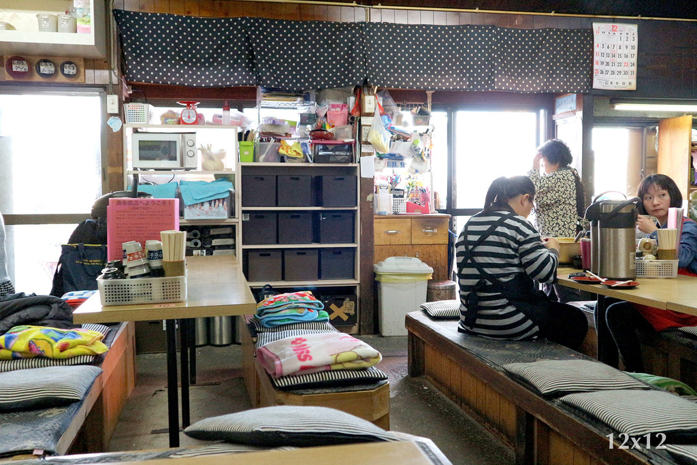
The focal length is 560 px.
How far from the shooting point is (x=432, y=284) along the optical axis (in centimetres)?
479

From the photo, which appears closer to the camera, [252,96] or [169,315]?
[169,315]

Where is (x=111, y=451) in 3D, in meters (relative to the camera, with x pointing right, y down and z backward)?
(-1.09, 1.00, -2.56)

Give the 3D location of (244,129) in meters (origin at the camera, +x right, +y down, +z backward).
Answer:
(-0.90, -0.90, -4.86)

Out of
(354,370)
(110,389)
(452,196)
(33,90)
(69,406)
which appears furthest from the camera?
(452,196)

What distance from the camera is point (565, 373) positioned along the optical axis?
6.90 feet

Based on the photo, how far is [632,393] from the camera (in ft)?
6.09

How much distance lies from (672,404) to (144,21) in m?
4.26

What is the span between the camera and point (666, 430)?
156cm

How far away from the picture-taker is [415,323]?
138 inches

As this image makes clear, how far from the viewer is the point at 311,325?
286cm

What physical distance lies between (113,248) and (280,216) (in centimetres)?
263

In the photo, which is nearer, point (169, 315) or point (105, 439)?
point (169, 315)

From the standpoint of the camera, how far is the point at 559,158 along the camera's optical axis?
4.13m

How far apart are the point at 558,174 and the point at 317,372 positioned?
276 centimetres

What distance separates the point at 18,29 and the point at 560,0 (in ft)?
14.9

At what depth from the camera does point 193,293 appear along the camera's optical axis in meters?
2.17

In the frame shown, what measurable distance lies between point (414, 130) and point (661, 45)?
248cm

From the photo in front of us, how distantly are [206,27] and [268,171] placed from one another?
1236mm

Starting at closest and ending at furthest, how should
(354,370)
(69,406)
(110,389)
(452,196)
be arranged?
(69,406) → (354,370) → (110,389) → (452,196)

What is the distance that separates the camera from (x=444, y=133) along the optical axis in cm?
544

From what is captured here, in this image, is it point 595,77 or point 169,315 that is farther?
point 595,77

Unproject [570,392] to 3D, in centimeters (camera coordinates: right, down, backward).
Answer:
(79, 57, -200)
